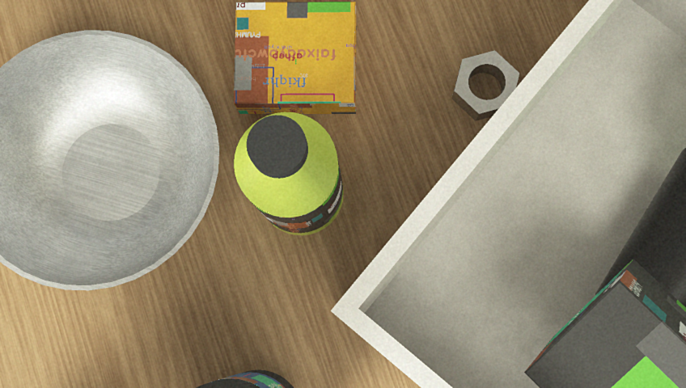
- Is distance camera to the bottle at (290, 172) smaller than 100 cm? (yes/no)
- yes
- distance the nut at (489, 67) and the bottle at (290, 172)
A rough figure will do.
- As the crow flies, the nut at (489, 67) to the bottle at (290, 172) is 20 cm.
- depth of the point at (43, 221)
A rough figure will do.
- The distance between the lens and the point at (43, 221) is 58 cm.
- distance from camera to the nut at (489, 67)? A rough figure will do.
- The camera sees the nut at (489, 67) at a depth of 59 cm.
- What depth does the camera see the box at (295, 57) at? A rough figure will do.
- Measured from the camera, the box at (295, 57) is 58 cm away.
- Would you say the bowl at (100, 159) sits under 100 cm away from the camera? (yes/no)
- yes
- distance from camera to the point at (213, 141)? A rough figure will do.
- The camera is separated from the point at (213, 141) by 55 cm.
